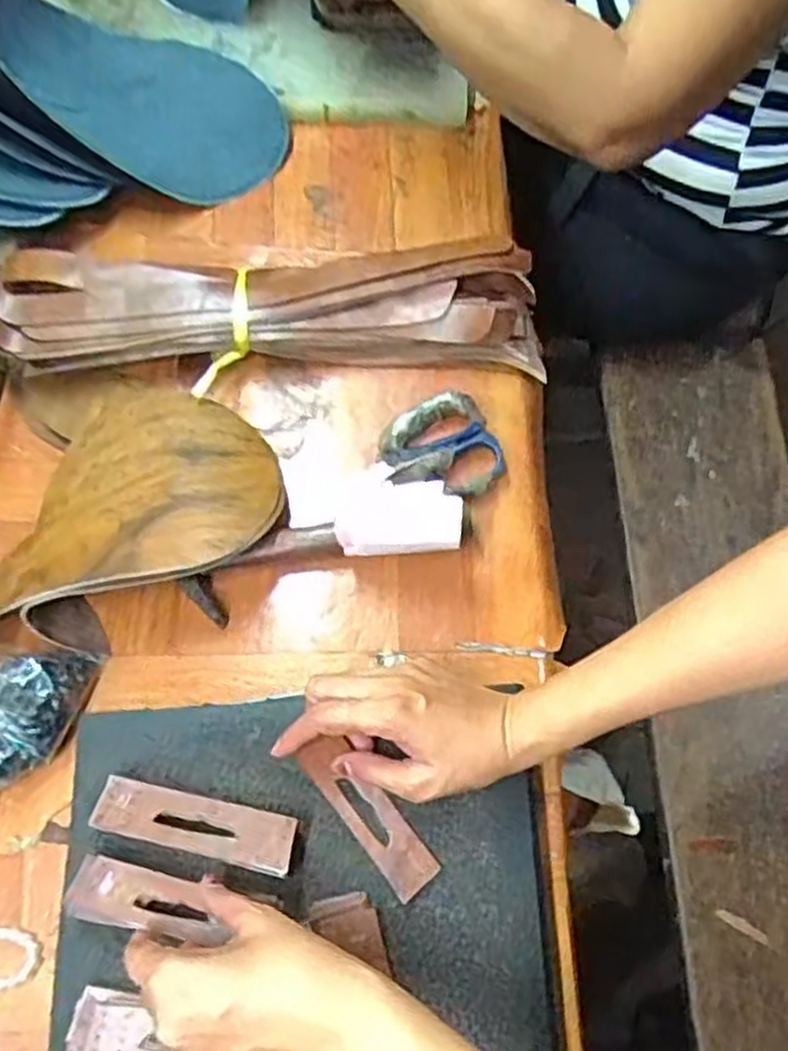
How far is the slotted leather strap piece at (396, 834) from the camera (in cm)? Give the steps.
Edges: (314, 740), (423, 888)
Actual size ≈ 11.4 cm
Apparent size = √((423 − 314)² + (888 − 740)²) = 184 px
Focal length ≈ 790 px
Distance from the camera = focal length × actual size ÷ apparent size = 790 × 11.4 ÷ 184 = 48.9 cm
